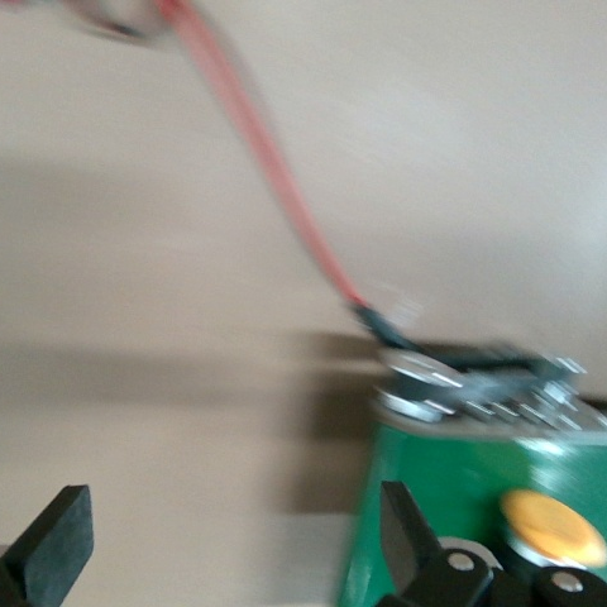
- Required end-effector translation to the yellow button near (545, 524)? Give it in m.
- 0.139 m right; 0.043 m down; 0.059 m forward.
